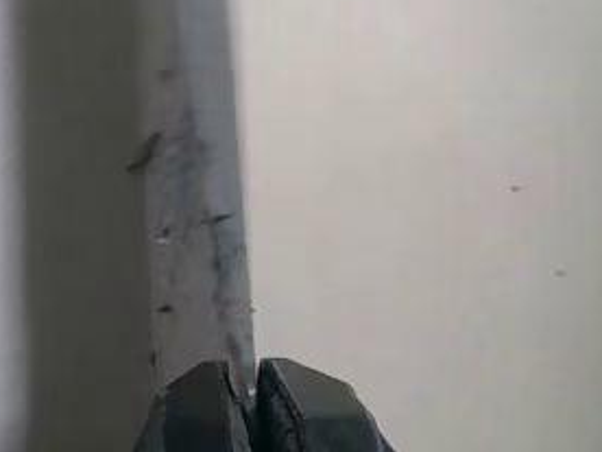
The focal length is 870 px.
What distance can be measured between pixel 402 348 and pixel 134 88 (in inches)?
2.14

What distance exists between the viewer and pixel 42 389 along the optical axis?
10.7 centimetres

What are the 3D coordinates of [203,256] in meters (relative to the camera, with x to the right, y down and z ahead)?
(-0.012, 0.004, 0.111)

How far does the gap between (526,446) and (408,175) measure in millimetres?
45

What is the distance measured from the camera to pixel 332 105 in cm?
13.8

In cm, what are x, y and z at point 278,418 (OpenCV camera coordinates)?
(-0.2, 1.8, 8.0)

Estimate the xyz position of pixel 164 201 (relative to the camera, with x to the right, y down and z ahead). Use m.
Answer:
(-0.019, -0.003, 0.118)

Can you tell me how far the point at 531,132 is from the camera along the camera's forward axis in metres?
0.15

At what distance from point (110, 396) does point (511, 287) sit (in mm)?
66

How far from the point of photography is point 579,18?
0.16 metres

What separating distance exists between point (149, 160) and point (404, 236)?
4.1cm

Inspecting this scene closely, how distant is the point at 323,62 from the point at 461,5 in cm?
2.9

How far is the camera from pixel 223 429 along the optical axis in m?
0.08

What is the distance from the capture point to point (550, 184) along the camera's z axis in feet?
0.49

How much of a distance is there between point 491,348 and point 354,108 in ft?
0.14

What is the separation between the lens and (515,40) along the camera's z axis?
0.16 metres

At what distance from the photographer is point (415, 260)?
13.6cm

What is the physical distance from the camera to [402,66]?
0.15 metres
